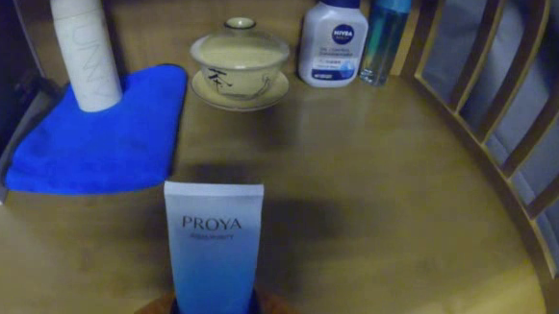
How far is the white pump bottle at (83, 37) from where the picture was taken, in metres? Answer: 0.191 meters
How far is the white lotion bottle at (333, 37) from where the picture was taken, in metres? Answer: 0.262 meters
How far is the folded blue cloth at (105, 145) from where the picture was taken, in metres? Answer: 0.192 meters
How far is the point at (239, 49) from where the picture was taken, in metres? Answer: 0.220 meters
